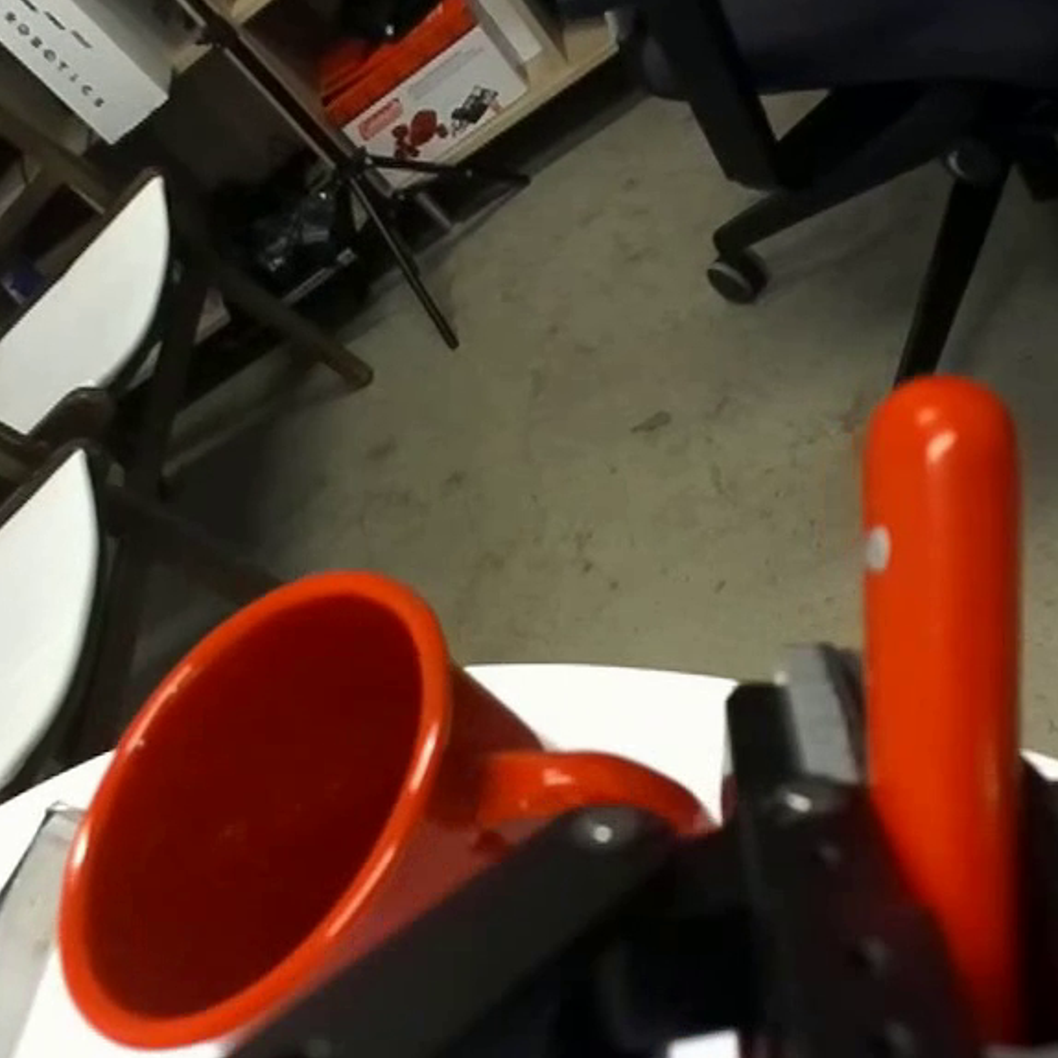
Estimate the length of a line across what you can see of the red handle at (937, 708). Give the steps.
Actual size ≈ 1.3 cm
Opposite edges: (867, 709), (1016, 708)
Size in the image = sqrt((1016 - 867)^2 + (709 - 708)^2) = 149 px
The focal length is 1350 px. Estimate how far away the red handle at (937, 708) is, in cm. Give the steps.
Distance from the camera = focal length * actual size / size in the image = 1350 * 1.3 / 149 = 11.8 cm
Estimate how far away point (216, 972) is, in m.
0.260
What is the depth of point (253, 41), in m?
2.044
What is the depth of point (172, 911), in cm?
26.5
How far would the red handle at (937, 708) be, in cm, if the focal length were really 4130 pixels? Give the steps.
Distance from the camera = focal length * actual size / size in the image = 4130 * 1.3 / 149 = 36.0 cm
